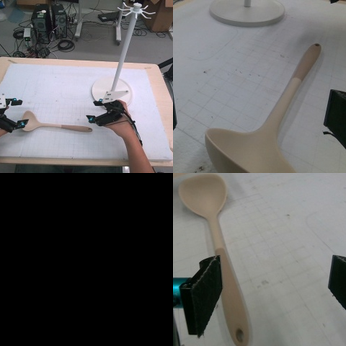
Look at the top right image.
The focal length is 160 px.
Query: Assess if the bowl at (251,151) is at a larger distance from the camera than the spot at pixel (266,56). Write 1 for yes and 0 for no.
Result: 0
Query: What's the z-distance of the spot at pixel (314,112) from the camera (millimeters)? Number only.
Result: 217
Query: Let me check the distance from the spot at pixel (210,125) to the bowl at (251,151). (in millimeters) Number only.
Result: 56
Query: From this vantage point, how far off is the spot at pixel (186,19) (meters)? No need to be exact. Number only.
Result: 0.40
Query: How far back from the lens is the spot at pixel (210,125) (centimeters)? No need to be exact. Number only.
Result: 18
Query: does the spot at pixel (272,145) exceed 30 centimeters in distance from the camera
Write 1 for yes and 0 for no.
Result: 0
